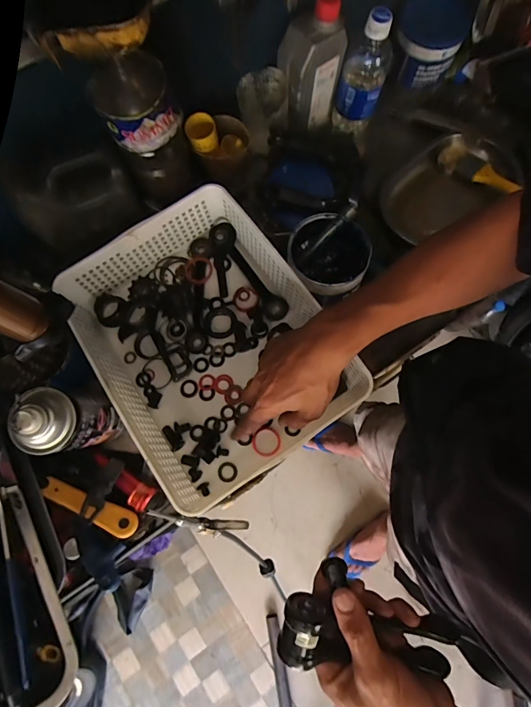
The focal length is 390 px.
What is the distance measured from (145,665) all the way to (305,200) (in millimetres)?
1406

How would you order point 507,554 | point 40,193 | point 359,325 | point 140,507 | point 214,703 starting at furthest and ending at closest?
1. point 214,703
2. point 140,507
3. point 40,193
4. point 359,325
5. point 507,554

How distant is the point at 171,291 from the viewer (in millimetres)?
533

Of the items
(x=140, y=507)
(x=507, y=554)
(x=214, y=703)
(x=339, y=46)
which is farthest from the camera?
(x=214, y=703)

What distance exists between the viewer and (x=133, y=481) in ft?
1.550

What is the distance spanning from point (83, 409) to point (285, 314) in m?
0.266

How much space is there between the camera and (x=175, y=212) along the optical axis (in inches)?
19.33

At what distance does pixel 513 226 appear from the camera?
1.095 ft

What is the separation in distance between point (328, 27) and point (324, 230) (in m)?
0.244

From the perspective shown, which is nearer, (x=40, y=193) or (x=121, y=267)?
(x=40, y=193)

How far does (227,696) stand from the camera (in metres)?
1.158

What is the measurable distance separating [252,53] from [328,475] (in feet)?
3.806

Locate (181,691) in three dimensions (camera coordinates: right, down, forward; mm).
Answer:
(-251, 1008, 1158)

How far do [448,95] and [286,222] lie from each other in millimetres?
352

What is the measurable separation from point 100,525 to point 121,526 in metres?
0.023

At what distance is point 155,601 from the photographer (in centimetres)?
122.7

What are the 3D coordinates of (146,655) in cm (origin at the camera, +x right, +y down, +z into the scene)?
(-36.7, 93.0, 119.9)

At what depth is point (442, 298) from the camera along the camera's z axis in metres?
0.376

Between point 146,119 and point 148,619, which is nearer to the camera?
point 146,119

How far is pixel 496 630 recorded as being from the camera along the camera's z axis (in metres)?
0.307

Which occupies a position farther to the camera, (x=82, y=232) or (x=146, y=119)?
(x=82, y=232)

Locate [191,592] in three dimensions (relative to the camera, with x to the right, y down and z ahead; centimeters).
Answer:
(-23.6, 75.6, 123.1)

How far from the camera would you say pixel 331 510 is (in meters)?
1.282
